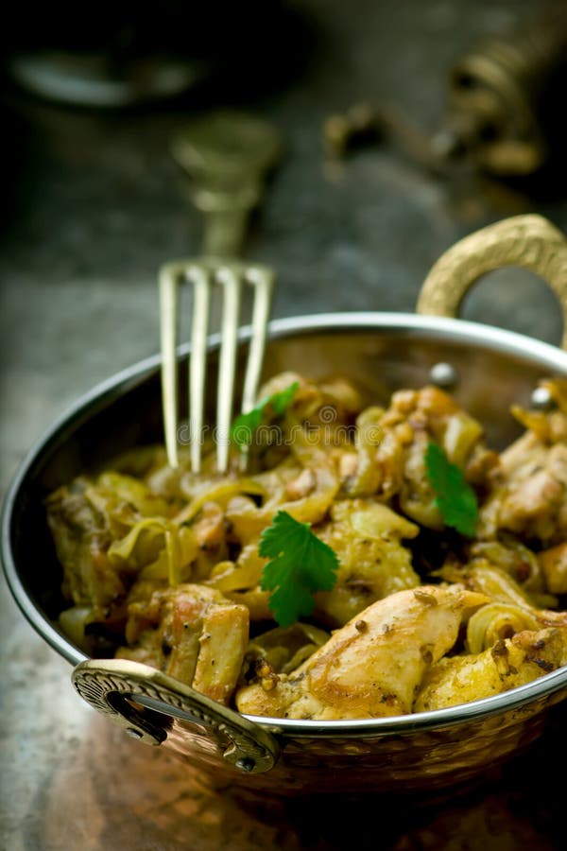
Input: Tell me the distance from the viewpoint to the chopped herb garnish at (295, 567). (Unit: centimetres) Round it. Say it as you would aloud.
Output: Thirty centimetres
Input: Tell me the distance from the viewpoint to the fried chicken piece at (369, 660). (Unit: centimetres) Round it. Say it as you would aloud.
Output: Twenty-eight centimetres
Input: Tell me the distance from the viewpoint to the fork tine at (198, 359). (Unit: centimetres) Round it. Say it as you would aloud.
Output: Thirty-six centimetres
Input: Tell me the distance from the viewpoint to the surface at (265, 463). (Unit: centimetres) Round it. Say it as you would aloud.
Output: Thirty-five centimetres
